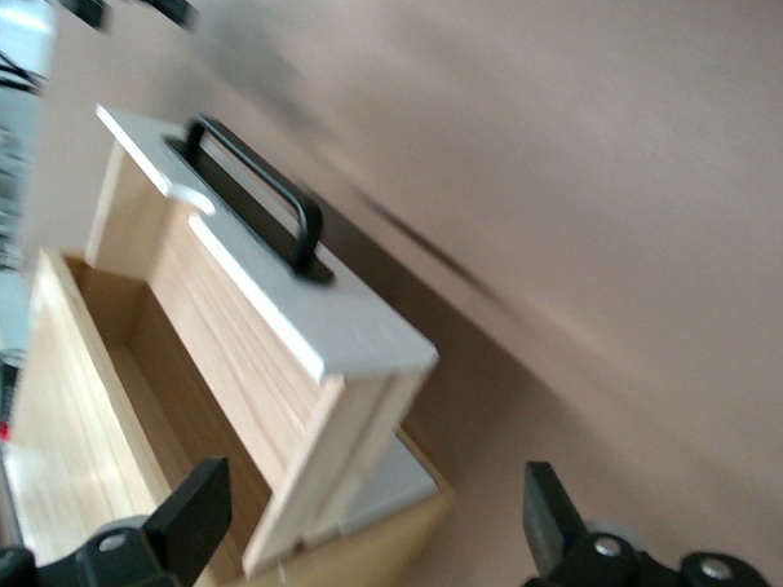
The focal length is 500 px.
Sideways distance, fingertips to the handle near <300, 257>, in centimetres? Estimate: 5.4 centimetres to the left.
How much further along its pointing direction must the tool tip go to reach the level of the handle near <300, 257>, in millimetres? Something like 138 millimetres.
